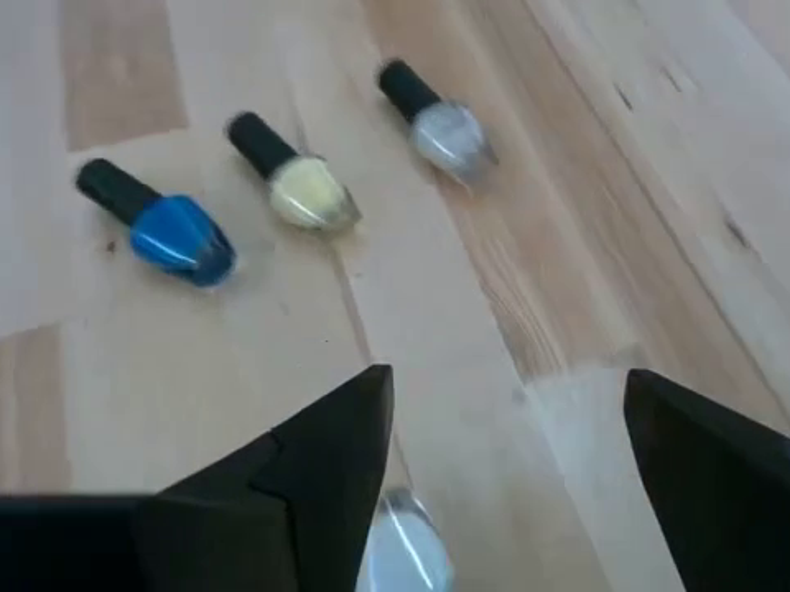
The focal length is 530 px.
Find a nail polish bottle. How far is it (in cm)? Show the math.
Pixel: (180, 240)
Endpoints: (136, 254), (169, 196)
Size in pixels = √((169 - 136)² + (254 - 196)²) = 67 px
Real size ≈ 2.3 cm
Distance = focal length · real size / size in pixels = 530 · 2.3 / 67 = 18.2 cm
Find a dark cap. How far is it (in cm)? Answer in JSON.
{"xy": [402, 84], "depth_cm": 22.2}
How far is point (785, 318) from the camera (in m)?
0.193
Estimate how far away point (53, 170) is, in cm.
21.5
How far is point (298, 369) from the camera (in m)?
0.180
